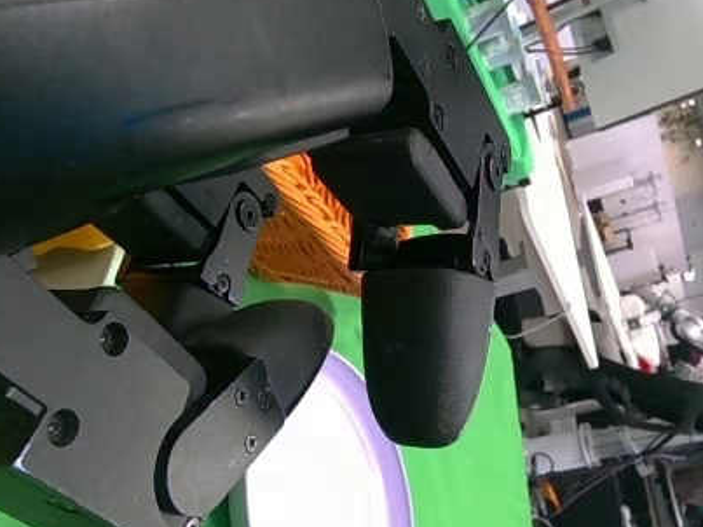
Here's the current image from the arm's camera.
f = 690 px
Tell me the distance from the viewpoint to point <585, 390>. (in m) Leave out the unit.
2.14
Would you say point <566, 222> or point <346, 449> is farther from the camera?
point <566, 222>
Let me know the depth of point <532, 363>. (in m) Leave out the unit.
2.07
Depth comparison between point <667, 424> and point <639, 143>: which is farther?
point <639, 143>
